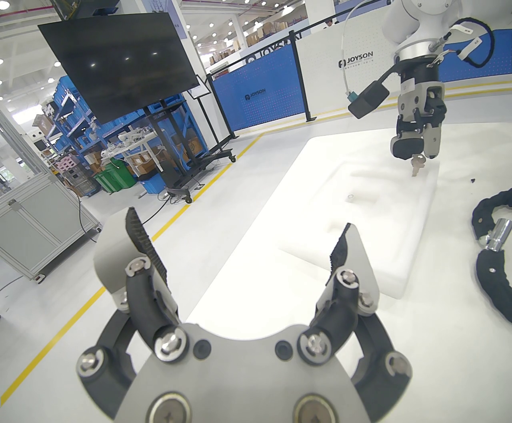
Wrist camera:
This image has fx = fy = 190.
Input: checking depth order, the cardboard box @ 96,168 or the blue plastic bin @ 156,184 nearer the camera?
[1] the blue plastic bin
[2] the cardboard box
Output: 1
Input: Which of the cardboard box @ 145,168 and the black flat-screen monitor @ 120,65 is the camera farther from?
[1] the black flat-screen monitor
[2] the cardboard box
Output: 2
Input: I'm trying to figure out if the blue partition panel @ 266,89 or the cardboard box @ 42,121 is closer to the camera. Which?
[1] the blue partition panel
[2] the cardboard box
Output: 1
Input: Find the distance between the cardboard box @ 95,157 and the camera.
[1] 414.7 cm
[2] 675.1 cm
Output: 1
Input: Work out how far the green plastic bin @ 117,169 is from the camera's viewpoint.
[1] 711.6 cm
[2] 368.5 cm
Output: 2
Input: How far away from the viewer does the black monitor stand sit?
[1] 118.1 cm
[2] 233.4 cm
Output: 2
